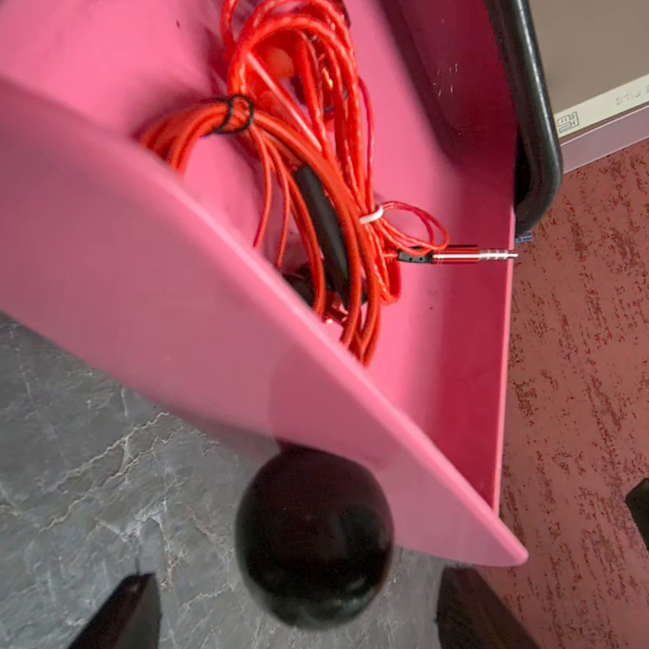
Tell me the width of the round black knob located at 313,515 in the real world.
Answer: Around 1 inch across.
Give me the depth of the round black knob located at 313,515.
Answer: Its depth is about 3 inches.
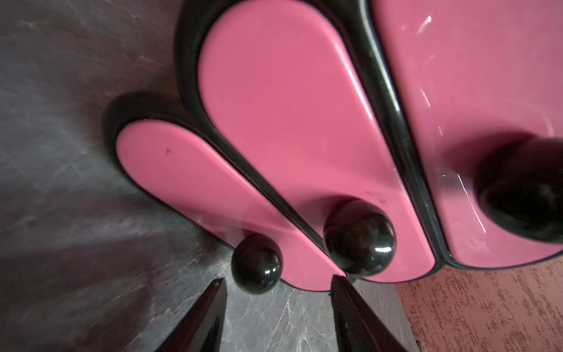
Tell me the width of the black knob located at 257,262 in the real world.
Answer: Around 1 inch across.
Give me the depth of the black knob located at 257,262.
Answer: Its depth is about 4 inches.
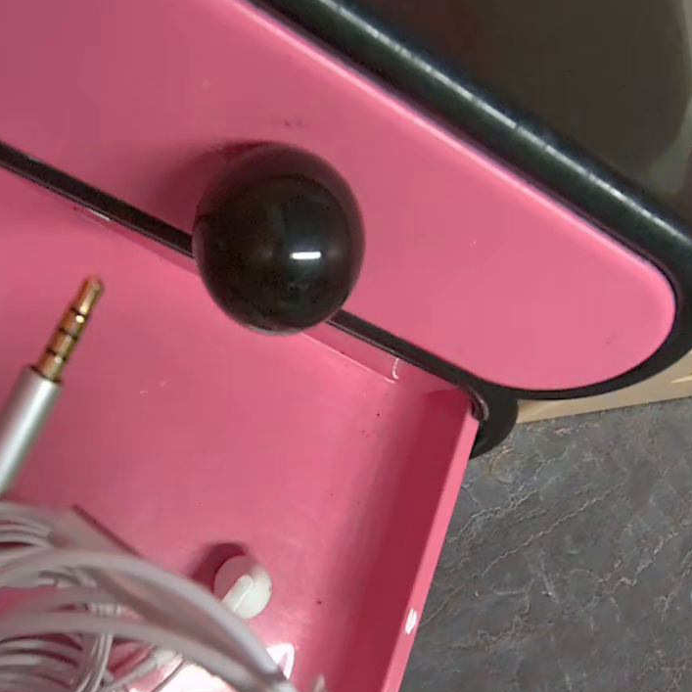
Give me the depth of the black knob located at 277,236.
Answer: Its depth is about 4 inches.
